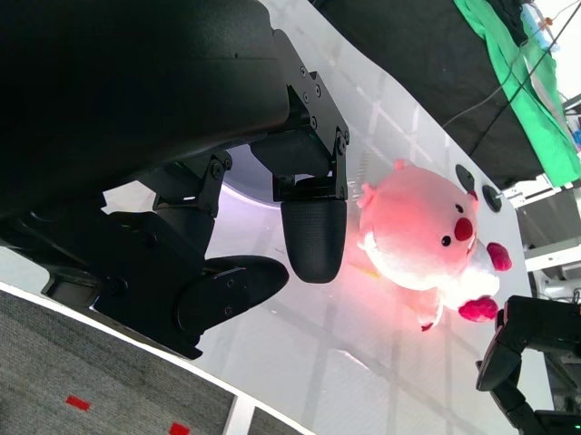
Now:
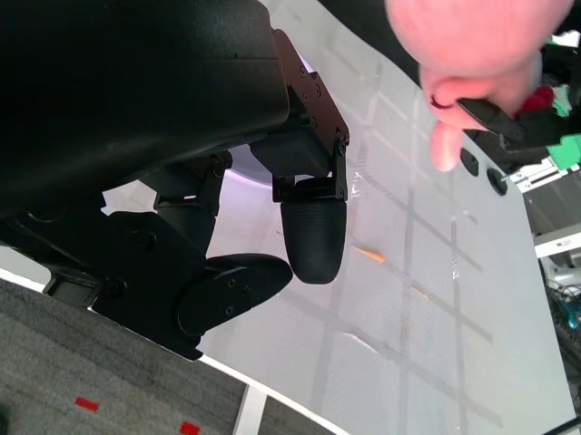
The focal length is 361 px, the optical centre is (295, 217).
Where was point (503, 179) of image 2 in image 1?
[498, 197]
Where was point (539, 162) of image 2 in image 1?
[534, 179]
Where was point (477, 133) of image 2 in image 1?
[474, 149]
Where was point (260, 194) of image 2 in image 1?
[260, 212]
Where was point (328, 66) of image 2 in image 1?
[330, 81]
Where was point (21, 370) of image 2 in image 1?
[13, 367]
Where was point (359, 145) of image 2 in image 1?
[359, 162]
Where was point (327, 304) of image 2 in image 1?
[321, 320]
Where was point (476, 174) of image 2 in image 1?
[471, 191]
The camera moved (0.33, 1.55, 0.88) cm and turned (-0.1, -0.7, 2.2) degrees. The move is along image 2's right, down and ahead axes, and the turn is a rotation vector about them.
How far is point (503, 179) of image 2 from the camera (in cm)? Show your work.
Match in image 1: (498, 197)
Lens distortion: small
Without the rotation = (498, 197) rotated by (0.1, 0.7, -2.2) degrees = (503, 188)
Parallax in y = 188 - 179 = 9 px, too small to triangulate
Depth ≈ 69.4 cm
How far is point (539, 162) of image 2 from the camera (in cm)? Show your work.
Match in image 1: (534, 179)
Lens distortion: small
Without the rotation = (534, 179) rotated by (0.1, 0.7, -2.2) degrees = (539, 169)
Parallax in y = 169 - 162 = 7 px, too small to triangulate
Depth ≈ 93.2 cm
